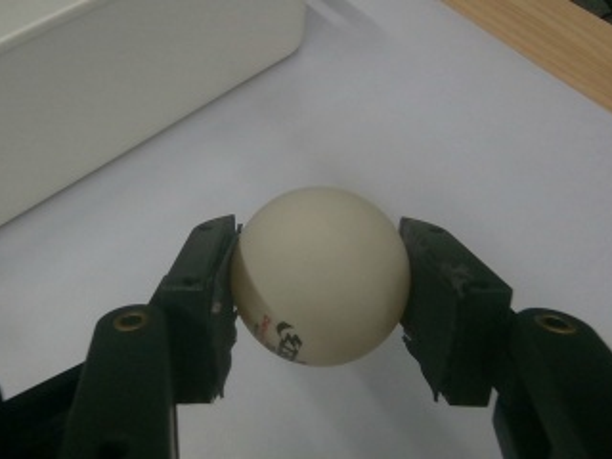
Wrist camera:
Q: Give me the range from the camera to point 140,125. I need it in cm. No need to be exact. Spell it out.
A: Twenty-two centimetres.
Q: Checking: how far is point 96,264 from my camera right now in cm? No need to be exact. Spell it out.
A: Twenty-one centimetres.
Q: Would you say point 157,253 is behind point 475,335, depth-wise, from the camera's view?
A: Yep.
